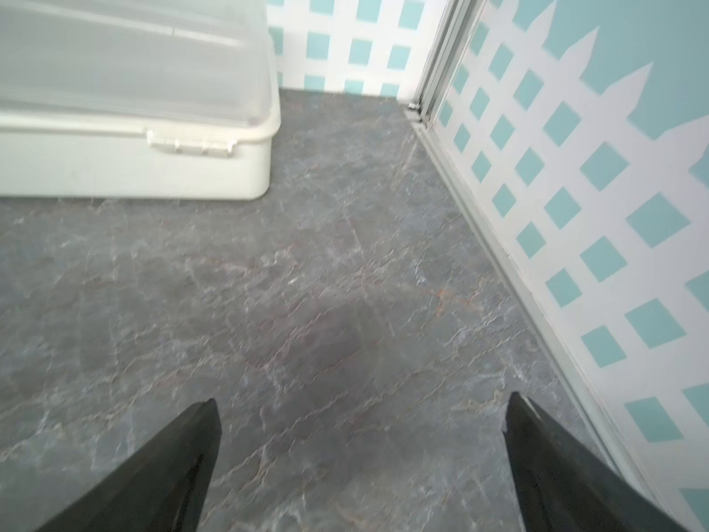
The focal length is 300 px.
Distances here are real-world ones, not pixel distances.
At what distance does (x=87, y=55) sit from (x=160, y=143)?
0.052m

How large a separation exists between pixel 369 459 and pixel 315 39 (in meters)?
0.448

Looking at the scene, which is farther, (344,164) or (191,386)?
(344,164)

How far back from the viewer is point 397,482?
181mm

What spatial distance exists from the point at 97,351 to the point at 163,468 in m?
0.153

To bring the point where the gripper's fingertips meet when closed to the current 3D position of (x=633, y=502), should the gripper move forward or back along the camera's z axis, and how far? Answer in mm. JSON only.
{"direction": "back", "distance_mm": 35}

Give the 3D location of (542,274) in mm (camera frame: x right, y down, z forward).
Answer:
(213, 8, 335)

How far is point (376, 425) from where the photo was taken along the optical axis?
19.5 centimetres

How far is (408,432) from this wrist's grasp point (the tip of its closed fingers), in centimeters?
11.8

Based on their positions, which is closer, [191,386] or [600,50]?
[191,386]

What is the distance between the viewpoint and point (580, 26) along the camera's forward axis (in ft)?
0.901

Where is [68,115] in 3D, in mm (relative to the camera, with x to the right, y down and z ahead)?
(-175, -85, 180)

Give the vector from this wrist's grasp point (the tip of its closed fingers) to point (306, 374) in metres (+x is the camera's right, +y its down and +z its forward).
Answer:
(-0.038, 0.020, 0.107)

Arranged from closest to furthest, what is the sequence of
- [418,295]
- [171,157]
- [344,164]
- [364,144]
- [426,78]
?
[171,157] → [418,295] → [344,164] → [364,144] → [426,78]

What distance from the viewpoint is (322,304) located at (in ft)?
0.768

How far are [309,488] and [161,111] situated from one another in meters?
0.233

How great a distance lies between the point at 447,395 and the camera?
216mm

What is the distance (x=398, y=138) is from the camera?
38.5 cm

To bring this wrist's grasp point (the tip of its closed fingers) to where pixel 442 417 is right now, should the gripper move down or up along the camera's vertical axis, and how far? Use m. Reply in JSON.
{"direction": "down", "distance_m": 0.048}

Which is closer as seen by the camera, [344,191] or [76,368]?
[76,368]

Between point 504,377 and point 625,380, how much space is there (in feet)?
0.436

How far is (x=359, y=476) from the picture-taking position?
0.179 meters

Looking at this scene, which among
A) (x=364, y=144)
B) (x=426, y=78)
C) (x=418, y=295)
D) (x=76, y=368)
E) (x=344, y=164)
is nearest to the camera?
(x=76, y=368)

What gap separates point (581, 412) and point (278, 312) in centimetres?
25.0

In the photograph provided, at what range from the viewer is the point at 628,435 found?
0.882 ft

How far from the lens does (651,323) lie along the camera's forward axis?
0.247m

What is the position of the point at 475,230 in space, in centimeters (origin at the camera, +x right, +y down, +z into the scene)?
(13.3, -3.6, 32.3)
